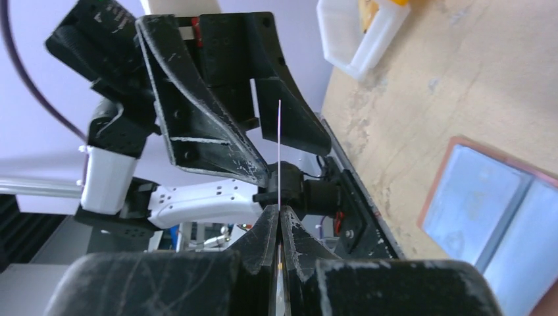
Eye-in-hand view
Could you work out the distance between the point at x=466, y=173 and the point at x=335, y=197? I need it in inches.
about 10.2 in

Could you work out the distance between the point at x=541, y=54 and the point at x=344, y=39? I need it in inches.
about 12.0 in

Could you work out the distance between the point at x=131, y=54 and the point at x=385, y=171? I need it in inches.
about 12.9 in

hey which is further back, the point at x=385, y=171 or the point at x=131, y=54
the point at x=385, y=171

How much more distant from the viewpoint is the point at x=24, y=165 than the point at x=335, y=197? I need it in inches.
about 8.5 in

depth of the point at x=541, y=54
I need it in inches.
about 8.2 in

